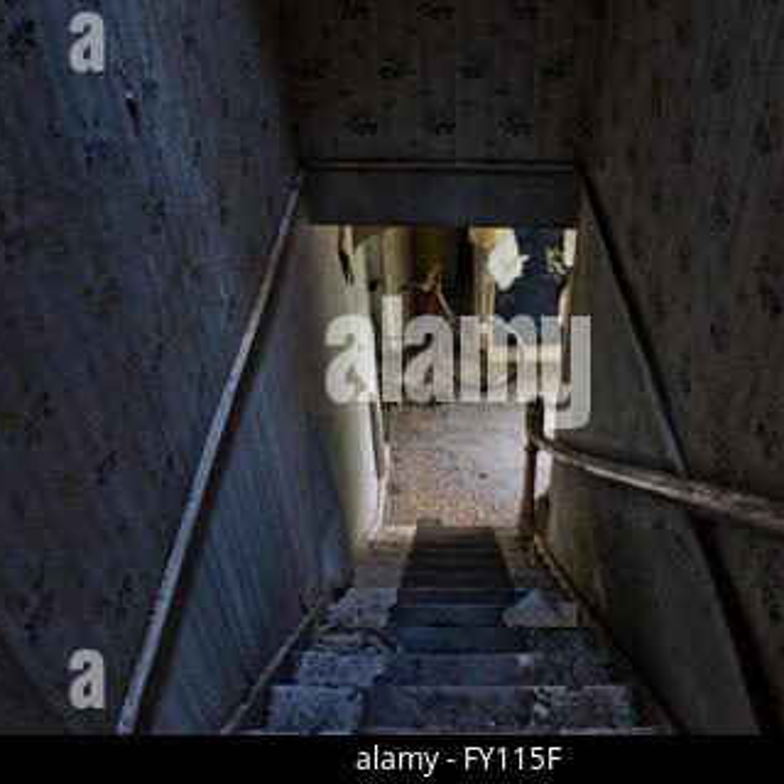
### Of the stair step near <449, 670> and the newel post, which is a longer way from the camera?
newel post

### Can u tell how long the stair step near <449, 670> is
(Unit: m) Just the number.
0.91

